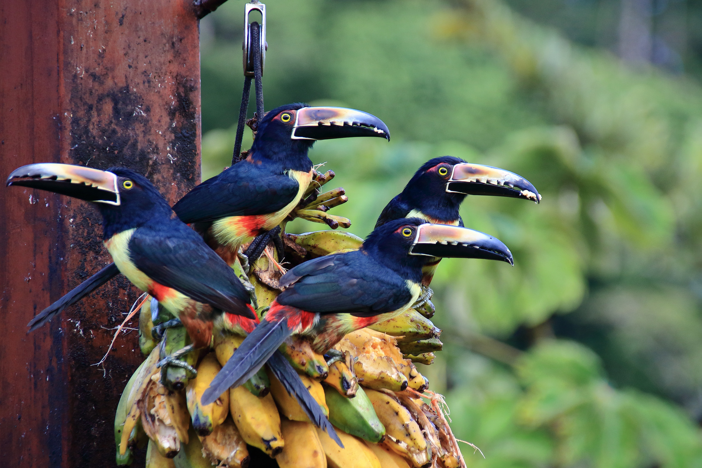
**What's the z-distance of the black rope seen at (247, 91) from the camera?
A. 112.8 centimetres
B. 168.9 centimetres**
A. 112.8 centimetres

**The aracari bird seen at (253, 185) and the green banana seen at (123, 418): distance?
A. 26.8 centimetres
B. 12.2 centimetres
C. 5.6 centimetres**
A. 26.8 centimetres

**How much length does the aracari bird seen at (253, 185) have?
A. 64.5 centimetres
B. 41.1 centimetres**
B. 41.1 centimetres

